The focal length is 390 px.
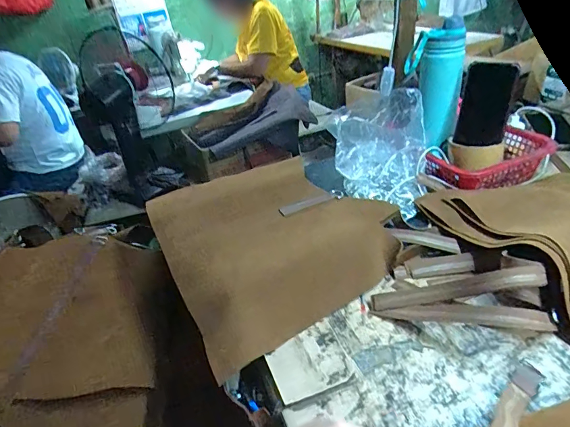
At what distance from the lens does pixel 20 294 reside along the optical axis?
0.652m

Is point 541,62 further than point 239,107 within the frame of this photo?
Yes

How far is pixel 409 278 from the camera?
1.752 feet

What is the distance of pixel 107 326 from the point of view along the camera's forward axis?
608 millimetres

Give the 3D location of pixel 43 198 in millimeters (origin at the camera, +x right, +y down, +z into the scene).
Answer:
(-777, -49, 1252)

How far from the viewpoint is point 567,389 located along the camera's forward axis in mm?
382

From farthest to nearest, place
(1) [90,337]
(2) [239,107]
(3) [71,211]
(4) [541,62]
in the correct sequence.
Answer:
1. (4) [541,62]
2. (2) [239,107]
3. (3) [71,211]
4. (1) [90,337]

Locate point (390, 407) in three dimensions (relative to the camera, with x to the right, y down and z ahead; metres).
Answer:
(0.105, 0.193, 0.387)

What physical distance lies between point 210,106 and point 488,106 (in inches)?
52.98

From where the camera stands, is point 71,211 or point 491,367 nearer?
point 491,367

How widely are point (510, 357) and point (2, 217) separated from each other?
1.332m

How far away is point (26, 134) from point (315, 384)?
6.469 ft

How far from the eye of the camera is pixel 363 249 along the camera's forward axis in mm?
536

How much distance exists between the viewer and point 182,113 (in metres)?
1.745

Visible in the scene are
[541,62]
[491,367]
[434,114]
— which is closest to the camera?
[491,367]

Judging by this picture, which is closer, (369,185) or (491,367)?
(491,367)

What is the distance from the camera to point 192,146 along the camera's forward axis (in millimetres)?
1619

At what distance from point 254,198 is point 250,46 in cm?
159.6

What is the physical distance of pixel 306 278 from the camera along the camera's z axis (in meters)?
0.510

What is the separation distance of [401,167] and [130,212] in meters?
1.198

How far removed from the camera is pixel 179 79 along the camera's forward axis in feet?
7.010

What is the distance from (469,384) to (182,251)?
0.411 meters

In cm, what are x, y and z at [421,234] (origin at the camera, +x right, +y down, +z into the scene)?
(19.6, 3.1, 56.0)
